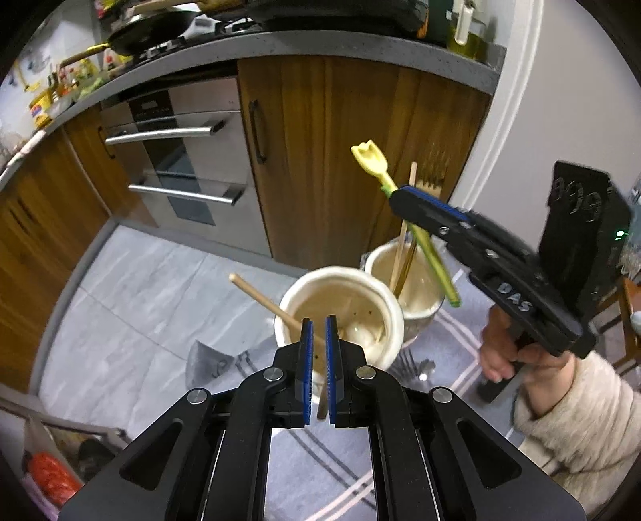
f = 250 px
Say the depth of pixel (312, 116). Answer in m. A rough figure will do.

0.39

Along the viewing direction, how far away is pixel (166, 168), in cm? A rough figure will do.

60

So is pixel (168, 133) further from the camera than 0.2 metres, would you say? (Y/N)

Y

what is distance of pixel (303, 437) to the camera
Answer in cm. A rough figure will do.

23

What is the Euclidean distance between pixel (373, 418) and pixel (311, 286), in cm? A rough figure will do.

12

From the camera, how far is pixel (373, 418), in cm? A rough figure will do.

6

